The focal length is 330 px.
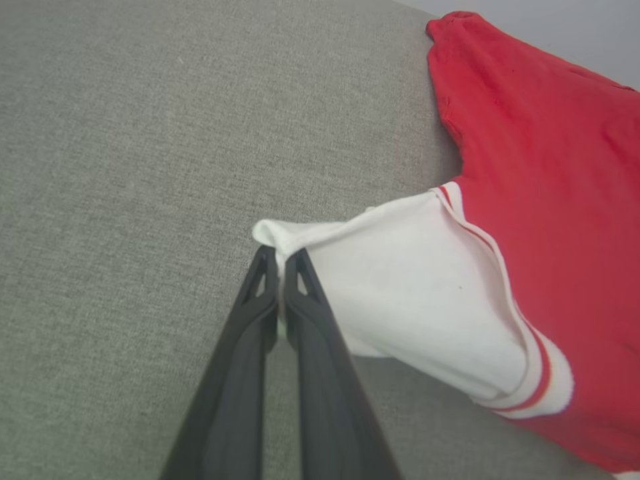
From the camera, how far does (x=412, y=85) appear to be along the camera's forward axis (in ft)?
0.91

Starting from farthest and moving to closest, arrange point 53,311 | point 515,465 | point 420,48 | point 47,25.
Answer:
point 420,48 > point 47,25 > point 515,465 > point 53,311

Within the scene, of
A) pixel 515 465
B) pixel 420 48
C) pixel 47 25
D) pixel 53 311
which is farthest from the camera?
pixel 420 48

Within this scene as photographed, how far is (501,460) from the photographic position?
0.587 feet

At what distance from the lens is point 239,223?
0.598 feet

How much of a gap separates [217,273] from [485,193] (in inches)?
6.59

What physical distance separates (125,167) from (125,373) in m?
0.11

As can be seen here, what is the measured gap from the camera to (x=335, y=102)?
0.24 m

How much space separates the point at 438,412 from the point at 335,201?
13.0 centimetres

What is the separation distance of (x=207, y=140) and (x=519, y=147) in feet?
0.72

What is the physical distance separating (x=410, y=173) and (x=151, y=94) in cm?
18.3

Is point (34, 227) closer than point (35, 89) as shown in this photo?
Yes

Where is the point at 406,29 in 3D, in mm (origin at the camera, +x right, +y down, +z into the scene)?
(89, -217, 332)

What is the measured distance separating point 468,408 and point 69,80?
31.6cm

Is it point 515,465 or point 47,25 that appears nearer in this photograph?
point 515,465

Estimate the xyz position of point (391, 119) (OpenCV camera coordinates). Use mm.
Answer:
(54, -92, 249)

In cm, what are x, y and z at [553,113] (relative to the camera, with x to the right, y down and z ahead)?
(18.2, -10.0, 26.0)

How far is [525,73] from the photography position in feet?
0.93

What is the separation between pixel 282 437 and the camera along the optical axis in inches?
6.14

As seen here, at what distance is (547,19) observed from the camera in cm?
52.6

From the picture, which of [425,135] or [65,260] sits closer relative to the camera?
[65,260]

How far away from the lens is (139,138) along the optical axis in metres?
0.19

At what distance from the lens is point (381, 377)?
0.18 metres
